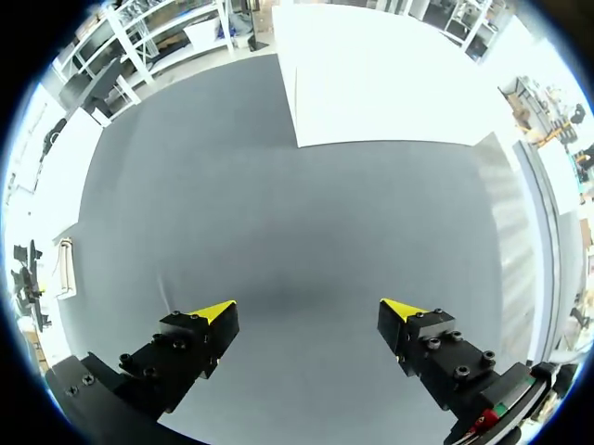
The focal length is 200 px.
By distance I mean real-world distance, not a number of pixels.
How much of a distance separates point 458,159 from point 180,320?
16.73 inches

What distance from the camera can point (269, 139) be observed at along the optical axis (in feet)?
0.853

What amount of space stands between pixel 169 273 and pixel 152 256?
4.3cm

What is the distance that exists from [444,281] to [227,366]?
12.36 inches

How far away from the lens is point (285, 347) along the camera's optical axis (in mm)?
202

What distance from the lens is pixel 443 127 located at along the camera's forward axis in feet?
0.780

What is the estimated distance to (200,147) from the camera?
0.258 m

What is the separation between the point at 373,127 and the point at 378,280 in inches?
8.23

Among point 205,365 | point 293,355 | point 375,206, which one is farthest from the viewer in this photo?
point 375,206

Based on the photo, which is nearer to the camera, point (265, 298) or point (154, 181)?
point (265, 298)

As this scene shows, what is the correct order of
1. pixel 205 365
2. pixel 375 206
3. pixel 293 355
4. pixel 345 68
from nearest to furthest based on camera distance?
pixel 205 365, pixel 345 68, pixel 293 355, pixel 375 206

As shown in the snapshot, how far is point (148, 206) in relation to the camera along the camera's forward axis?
9.31 inches

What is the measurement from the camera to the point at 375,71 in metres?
0.143

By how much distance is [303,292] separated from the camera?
217 mm

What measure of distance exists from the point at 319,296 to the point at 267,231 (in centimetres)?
9.8

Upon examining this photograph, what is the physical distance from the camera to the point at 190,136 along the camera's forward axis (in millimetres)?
263

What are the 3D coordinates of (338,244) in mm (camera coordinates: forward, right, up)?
(230, 37, -17)

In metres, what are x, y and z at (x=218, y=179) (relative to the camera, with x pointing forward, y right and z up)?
(0.246, -0.122, 0.070)

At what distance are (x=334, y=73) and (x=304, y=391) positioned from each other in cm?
36.5

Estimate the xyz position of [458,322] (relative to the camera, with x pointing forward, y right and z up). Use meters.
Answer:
(0.206, 0.230, -0.140)

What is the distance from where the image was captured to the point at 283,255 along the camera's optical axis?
22.6cm

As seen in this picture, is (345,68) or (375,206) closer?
(345,68)
